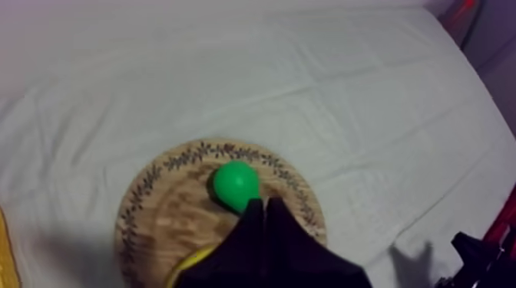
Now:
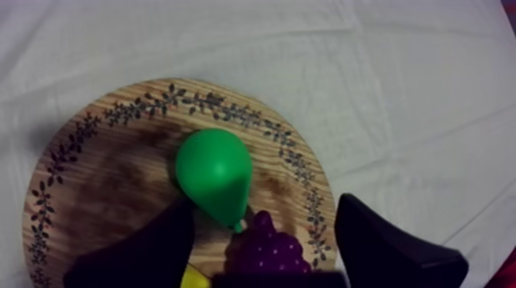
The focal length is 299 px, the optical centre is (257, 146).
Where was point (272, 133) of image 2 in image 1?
[267, 161]
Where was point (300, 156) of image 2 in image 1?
[287, 172]
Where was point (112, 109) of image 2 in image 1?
[168, 161]
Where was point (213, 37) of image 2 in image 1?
[219, 110]
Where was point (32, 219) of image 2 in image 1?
[122, 234]
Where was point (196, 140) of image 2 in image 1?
[224, 170]
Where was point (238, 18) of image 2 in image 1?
[232, 95]
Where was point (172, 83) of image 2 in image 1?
[202, 141]
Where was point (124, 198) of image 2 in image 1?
[183, 213]
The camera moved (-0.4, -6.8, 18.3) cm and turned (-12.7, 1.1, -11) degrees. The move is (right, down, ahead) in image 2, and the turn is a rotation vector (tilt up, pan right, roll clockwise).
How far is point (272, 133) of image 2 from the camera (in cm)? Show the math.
In image 1: (267, 161)
Lens distortion: small
With the camera's turn undone = (267, 161) rotated by (12.7, -1.1, 11) degrees = (265, 96)
Shift in y = 96 - 133 = -37 px
Pixels from centre = 96 - 146 = -50 px
Depth = (focal length · move down - pixels from centre · move ahead) / shift = (299 · (-6.8) - (-50) · 18.3) / (-37) = (-2033.2 - (-915)) / (-37) = -1118.2 / (-37) = 30.2 cm
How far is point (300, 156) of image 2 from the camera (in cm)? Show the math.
In image 1: (287, 172)
Lens distortion: small
With the camera's turn undone = (287, 172) rotated by (12.7, -1.1, 11) degrees = (282, 111)
Shift in y = 111 - 156 = -45 px
Pixels from centre = 111 - 146 = -35 px
Depth = (focal length · move down - pixels from centre · move ahead) / shift = (299 · (-6.8) - (-35) · 18.3) / (-45) = (-2033.2 - (-640.5)) / (-45) = -1392.7 / (-45) = 30.9 cm
